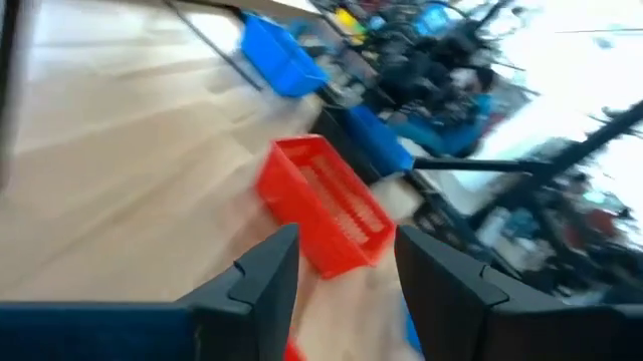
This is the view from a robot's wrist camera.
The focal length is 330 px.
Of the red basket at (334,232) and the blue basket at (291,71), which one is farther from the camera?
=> blue basket
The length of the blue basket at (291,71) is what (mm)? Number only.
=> 159
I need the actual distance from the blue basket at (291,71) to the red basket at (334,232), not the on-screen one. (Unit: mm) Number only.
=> 343
